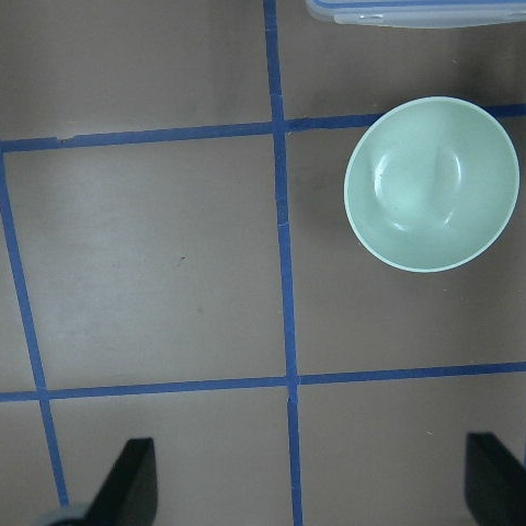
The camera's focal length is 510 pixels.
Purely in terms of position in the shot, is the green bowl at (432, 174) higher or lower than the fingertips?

higher

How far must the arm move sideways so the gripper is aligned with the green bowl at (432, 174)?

right by 12.7 cm

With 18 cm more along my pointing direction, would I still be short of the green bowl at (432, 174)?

yep

